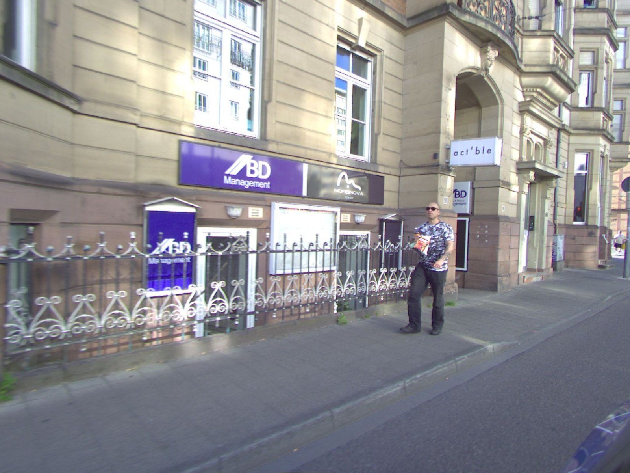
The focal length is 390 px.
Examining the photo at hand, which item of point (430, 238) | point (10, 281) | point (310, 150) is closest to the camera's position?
point (10, 281)

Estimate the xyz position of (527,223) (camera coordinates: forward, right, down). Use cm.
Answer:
(1121, 589, -35)

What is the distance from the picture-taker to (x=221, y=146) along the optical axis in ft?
17.6

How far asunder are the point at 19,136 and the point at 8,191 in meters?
0.54

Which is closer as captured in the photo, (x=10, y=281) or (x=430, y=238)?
(x=10, y=281)

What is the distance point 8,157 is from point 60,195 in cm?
62

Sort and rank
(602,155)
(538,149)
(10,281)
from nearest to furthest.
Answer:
1. (10,281)
2. (538,149)
3. (602,155)

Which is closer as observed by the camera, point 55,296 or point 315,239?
point 55,296

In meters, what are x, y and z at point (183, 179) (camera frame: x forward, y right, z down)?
(4.98, -1.70, -0.71)

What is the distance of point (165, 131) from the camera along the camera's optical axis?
15.8 feet

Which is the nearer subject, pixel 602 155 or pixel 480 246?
pixel 480 246

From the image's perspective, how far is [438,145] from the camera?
7.83 meters

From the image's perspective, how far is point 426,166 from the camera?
7977 millimetres

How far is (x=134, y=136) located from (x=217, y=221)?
1.52 meters

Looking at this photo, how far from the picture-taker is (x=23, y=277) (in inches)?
144

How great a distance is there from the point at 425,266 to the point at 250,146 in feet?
9.84

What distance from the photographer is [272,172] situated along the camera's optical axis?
600 cm

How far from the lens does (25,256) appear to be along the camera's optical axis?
3083 millimetres

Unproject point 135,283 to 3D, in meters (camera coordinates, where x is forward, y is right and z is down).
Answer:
(4.48, -2.10, 0.53)

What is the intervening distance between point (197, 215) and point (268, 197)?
123cm

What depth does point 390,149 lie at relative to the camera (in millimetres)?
8136

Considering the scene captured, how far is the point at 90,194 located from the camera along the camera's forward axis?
410 centimetres

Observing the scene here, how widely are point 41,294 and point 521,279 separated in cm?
1079
